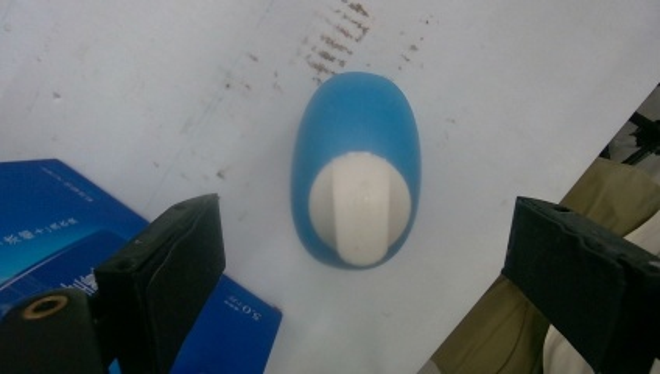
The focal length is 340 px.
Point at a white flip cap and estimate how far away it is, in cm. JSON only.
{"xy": [360, 194], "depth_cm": 9.9}
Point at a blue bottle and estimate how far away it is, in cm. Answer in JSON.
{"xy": [355, 173], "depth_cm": 10.3}
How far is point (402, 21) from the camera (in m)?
0.27
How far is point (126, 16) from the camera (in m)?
0.28
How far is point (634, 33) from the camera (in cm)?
27.3
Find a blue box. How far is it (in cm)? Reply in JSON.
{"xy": [67, 225], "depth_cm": 23.4}
